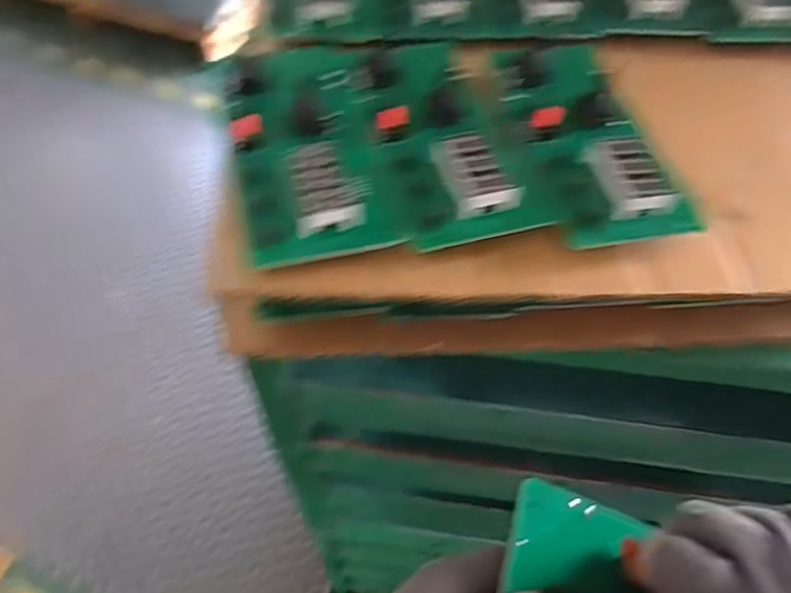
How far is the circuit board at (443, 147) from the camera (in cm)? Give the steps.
Edge pixels: (403, 44), (487, 239)
Real size ~ 10.0 cm
Apparent size = sqrt((487 - 403)**2 + (239 - 44)**2) = 212 px
Focal length ~ 610 px
Depth = focal length * real size / apparent size = 610 * 10.0 / 212 = 28.8 cm
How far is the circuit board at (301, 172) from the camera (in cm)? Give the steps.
Edge pixels: (288, 50), (330, 258)
Real size ~ 9.7 cm
Apparent size = sqrt((330 - 288)**2 + (258 - 50)**2) = 212 px
Depth = focal length * real size / apparent size = 610 * 9.7 / 212 = 27.9 cm
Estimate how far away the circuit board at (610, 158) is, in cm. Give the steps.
Edge pixels: (524, 48), (641, 240)
Real size ~ 10.7 cm
Apparent size = sqrt((641 - 524)**2 + (240 - 48)**2) = 225 px
Depth = focal length * real size / apparent size = 610 * 10.7 / 225 = 29.0 cm
